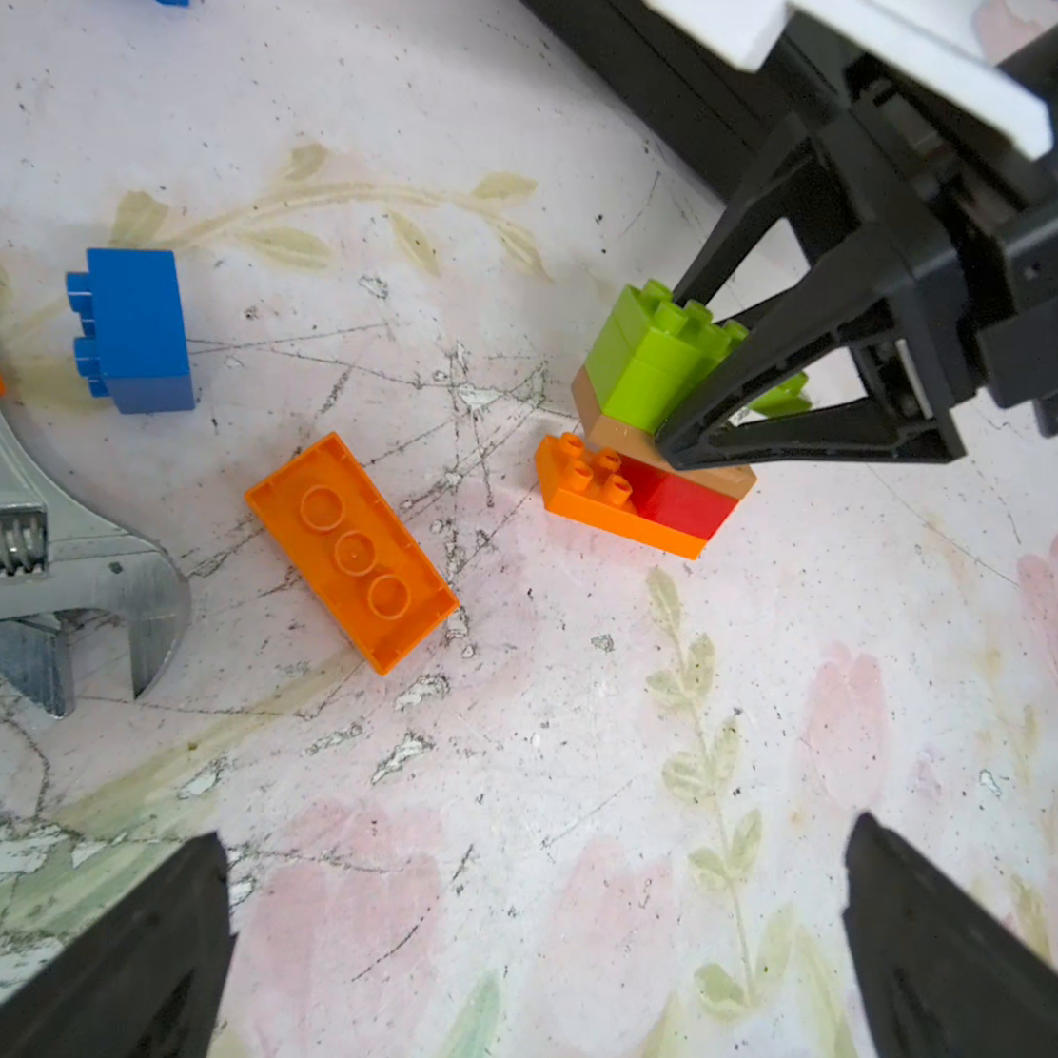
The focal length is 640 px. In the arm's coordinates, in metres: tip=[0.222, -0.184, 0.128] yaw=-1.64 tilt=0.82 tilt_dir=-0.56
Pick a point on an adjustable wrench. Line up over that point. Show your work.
Adjustable wrench: at (25, 558)
Going straight down, the gripper lands at: (373, 768)
Error right in the picture ≈ -0.091 m
Error up in the picture ≈ 0.053 m
Picture right, in the arm's axes = (cos(yaw), sin(yaw)) = (cos(-1.64), sin(-1.64)) = (-0.069, -0.998)
Picture up, in the arm's axes = (-sin(yaw), cos(yaw)) = (0.998, -0.069)
Move = error right × picture right + error up × picture up = -0.091 × (-0.069, -0.998) + 0.053 × (0.998, -0.069) = (0.059, 0.087) m
New position = tip + move = (0.222, -0.184) + (0.059, 0.087) = (0.281, -0.097) m
Length of the move = √(0.059² + 0.087²) = 0.105 m
Lined up to begin with (within 0.02 m)? 0.105 ≥ 0.02, so no
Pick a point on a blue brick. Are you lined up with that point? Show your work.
Blue brick: at (127, 292)
Going straight down, the gripper lands at: (373, 768)
Error right in the picture ≈ -0.075 m
Error up in the picture ≈ 0.113 m
Picture right, in the arm's axes = (cos(yaw), sin(yaw)) = (cos(-1.64), sin(-1.64)) = (-0.069, -0.998)
Picture up, in the arm's axes = (-sin(yaw), cos(yaw)) = (0.998, -0.069)
Move = error right × picture right + error up × picture up = -0.075 × (-0.069, -0.998) + 0.113 × (0.998, -0.069) = (0.118, 0.067) m
New position = tip + move = (0.222, -0.184) + (0.118, 0.067) = (0.340, -0.117) m
Length of the move = √(0.118² + 0.067²) = 0.136 m
Lined up (within 0.02 m)? 0.136 ≥ 0.02, so no
